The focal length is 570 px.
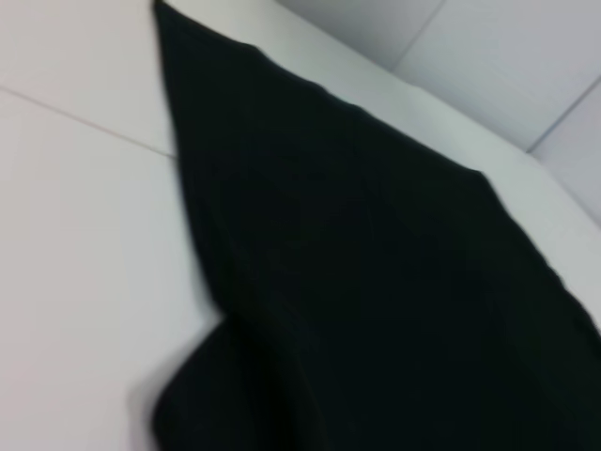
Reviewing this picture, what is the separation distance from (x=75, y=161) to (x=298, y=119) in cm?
29.1

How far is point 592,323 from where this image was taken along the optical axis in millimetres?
657

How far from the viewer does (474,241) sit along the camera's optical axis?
63.4cm

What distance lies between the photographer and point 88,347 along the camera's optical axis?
0.247 meters

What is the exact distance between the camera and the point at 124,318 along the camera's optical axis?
0.270 metres

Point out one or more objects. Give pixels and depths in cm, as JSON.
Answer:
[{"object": "shirt", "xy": [376, 283], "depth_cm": 43.3}]

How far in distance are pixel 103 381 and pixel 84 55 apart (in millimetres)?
280

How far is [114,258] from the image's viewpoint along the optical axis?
0.294 m

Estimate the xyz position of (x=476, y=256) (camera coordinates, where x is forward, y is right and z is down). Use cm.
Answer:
(60.6, 19.2, 2.9)

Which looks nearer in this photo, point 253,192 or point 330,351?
point 330,351

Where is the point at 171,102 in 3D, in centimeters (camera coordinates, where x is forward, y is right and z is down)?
(45.3, -9.7, -10.0)

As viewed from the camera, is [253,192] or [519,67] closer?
[253,192]

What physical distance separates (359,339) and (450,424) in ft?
0.247

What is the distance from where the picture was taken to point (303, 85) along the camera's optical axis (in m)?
0.672

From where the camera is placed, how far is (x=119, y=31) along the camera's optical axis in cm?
49.3

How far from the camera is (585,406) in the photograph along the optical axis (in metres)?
0.492

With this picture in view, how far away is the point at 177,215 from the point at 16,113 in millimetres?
108

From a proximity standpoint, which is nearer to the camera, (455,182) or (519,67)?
(455,182)
